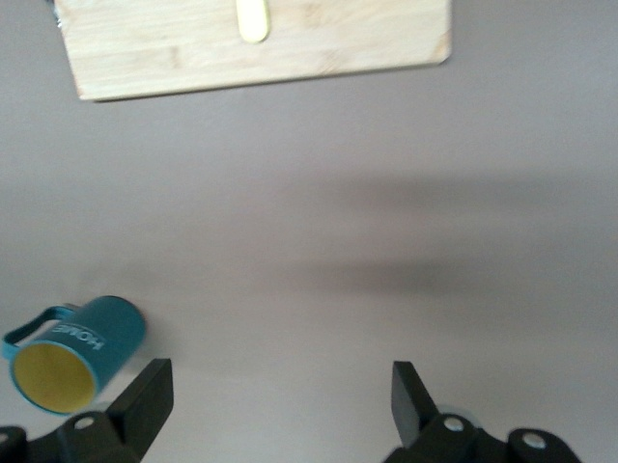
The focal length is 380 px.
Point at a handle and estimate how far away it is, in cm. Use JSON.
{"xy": [48, 315], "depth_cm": 41.0}
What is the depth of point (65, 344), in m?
0.332
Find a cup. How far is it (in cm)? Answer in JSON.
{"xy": [63, 367], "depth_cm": 37.7}
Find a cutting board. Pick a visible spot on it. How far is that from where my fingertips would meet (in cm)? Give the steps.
Where the fingertips would meet: at (286, 368), depth ≈ 16.4 cm
Cutting board: at (131, 48), depth ≈ 32.5 cm
Forward = object depth − fingertip depth = 32.5 − 16.4 = 16.1 cm
Right of the fingertips ≈ -14.7 cm
Down from the fingertips ≈ -22.2 cm
Total distance = √(forward² + right² + down²) = √(16.1² + (-14.7)² + (-22.2)²) = 31.1 cm
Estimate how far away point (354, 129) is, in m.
0.346
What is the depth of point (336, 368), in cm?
42.0
